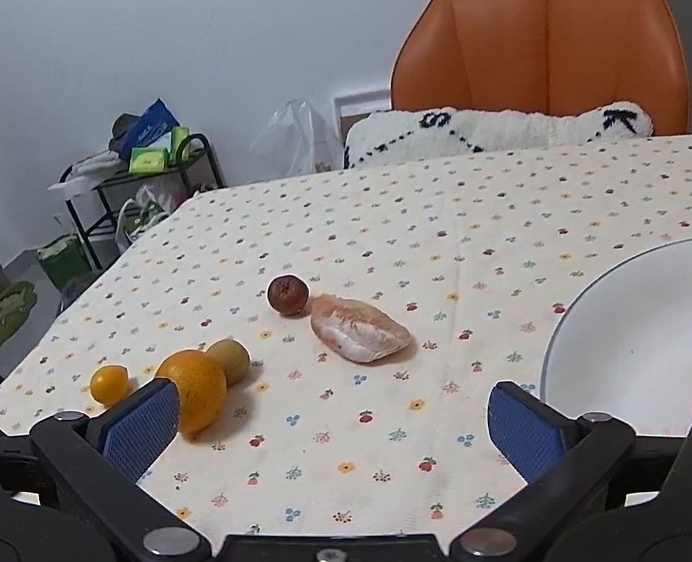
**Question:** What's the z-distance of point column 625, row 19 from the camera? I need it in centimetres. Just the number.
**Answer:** 60.7

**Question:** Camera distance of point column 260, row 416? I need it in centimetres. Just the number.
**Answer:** 27.8

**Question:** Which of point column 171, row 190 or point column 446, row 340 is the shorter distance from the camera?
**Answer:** point column 446, row 340

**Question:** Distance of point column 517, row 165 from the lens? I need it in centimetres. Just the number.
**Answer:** 46.4

